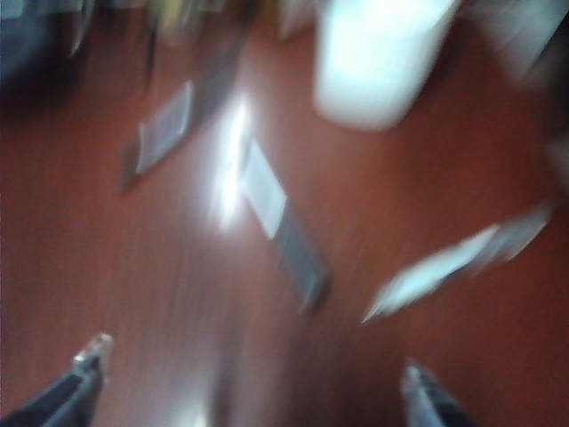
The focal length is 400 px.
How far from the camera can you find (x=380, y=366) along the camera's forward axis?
21.7 cm

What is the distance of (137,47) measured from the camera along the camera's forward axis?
13.48 inches

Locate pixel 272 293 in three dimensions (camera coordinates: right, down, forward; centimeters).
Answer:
(-1.2, 4.6, 23.7)

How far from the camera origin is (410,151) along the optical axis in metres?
0.294

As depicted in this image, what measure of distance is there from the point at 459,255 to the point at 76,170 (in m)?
0.258

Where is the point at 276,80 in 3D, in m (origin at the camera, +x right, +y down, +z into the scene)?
(-0.013, -0.109, 0.328)

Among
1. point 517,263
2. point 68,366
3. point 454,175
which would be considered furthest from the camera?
point 454,175

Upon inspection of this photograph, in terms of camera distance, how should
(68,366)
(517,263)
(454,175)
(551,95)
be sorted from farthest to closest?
(551,95), (454,175), (517,263), (68,366)

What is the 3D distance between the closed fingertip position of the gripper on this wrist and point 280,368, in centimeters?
12.9

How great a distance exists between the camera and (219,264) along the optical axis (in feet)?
0.804

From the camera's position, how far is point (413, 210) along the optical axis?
0.880 feet

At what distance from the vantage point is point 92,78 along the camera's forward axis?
1.059 ft

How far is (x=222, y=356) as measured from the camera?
0.716 ft

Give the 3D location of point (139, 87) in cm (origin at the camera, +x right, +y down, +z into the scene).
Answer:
(-12.1, -10.0, 32.0)

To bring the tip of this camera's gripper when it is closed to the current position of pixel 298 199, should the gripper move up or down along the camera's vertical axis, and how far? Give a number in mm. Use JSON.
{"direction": "up", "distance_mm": 48}

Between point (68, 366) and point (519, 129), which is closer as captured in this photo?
point (68, 366)

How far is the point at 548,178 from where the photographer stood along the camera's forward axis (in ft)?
0.926

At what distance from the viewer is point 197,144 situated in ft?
0.960

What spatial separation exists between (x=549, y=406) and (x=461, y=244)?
0.318 feet

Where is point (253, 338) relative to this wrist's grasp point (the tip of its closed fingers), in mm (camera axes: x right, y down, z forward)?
(-12, 31, 128)

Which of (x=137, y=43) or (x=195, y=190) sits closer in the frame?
(x=195, y=190)

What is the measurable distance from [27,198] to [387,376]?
0.813 feet

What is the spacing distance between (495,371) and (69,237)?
25.8 centimetres

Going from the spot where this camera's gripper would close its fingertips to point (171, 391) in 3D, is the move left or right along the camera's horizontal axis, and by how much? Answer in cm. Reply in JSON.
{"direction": "left", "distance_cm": 5.3}

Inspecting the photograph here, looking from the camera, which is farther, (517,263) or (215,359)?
(517,263)

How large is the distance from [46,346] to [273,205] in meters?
0.150

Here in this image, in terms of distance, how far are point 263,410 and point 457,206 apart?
6.89 inches
